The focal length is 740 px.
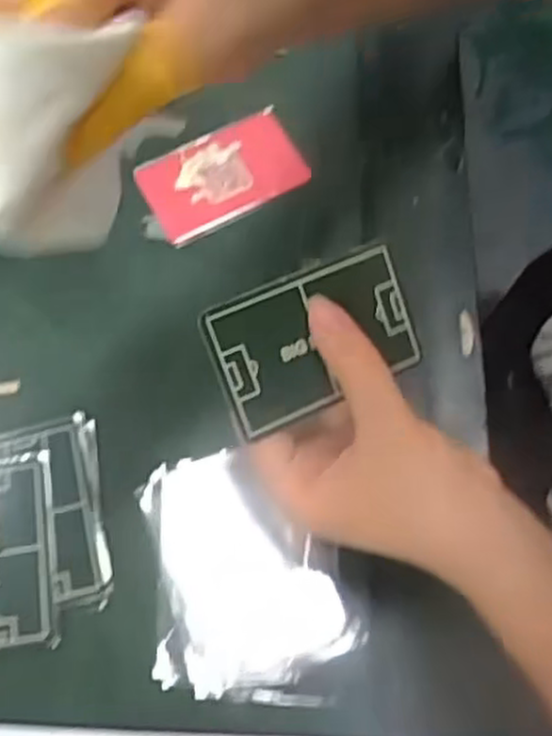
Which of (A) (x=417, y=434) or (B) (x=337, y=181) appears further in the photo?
(B) (x=337, y=181)

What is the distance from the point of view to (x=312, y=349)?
0.287 metres

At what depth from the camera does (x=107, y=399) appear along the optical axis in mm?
362

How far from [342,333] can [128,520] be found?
0.447 ft

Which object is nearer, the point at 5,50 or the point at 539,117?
the point at 5,50

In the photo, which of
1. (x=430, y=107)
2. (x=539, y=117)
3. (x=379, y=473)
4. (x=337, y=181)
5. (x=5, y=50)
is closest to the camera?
(x=5, y=50)

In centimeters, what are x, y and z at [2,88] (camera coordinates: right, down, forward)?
(-6.2, -6.3, 16.6)

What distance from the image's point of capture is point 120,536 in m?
0.335

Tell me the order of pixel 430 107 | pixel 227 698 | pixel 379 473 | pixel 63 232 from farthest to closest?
pixel 430 107 → pixel 227 698 → pixel 379 473 → pixel 63 232

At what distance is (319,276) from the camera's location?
288 mm

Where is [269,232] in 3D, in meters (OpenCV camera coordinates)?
(-0.004, -0.073, 0.406)

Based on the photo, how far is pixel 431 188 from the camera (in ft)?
1.388

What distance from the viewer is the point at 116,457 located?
349 millimetres

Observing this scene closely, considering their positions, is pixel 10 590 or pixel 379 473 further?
pixel 10 590

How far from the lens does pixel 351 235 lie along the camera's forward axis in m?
0.416

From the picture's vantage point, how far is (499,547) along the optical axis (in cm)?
29.1

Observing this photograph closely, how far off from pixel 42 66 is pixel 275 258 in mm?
238

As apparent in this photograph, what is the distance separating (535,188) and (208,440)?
1206mm

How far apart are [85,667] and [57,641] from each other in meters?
0.017

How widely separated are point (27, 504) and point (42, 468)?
1.8 cm

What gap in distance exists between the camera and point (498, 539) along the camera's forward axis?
0.950ft

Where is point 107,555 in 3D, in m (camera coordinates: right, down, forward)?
(-0.076, 0.085, 0.330)

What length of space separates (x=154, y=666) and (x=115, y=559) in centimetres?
5.0
